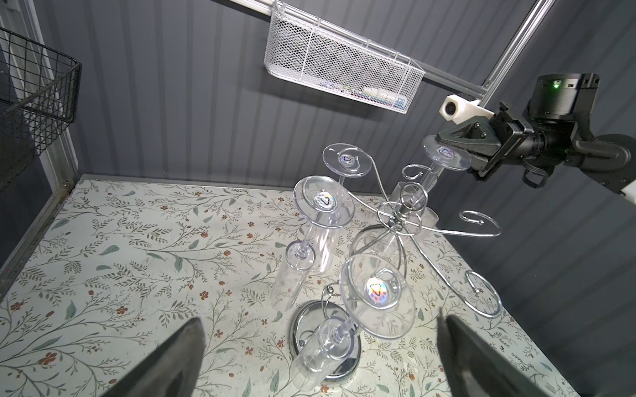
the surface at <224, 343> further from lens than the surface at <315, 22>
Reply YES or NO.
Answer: NO.
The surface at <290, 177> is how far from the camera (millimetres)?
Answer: 845
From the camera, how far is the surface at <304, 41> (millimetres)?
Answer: 481
